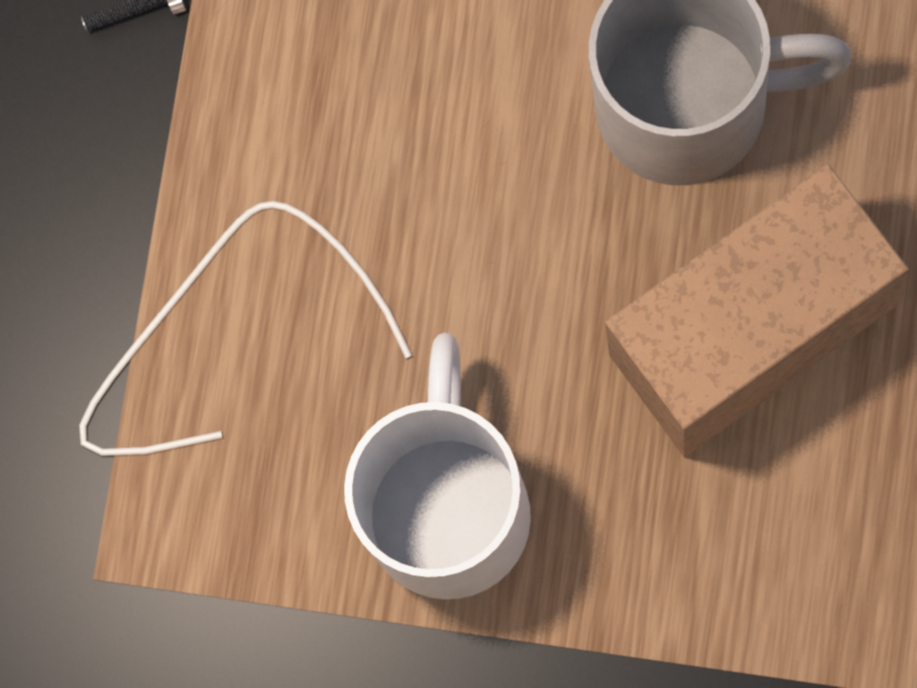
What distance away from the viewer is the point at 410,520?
1406mm

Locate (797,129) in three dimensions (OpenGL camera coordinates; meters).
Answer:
(0.153, 0.097, -1.430)

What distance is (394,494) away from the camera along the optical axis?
4.620ft

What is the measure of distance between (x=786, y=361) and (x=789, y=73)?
14.2 cm

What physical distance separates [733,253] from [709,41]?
0.138 metres

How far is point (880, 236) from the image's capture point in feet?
4.383

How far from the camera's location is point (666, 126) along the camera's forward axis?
1430 mm

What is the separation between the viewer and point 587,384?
141.5 centimetres

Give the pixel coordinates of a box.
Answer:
[756, 310]

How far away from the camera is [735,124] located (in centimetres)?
135.5

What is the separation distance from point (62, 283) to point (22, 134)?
7.3 centimetres

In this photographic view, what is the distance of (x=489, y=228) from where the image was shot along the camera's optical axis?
56.36 inches

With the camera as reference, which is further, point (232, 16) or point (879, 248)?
point (232, 16)

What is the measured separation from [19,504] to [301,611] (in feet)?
0.450

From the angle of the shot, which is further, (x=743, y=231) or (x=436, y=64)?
(x=436, y=64)

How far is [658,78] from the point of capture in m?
1.434

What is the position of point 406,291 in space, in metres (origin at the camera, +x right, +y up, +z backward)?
(-0.024, 0.024, -1.429)
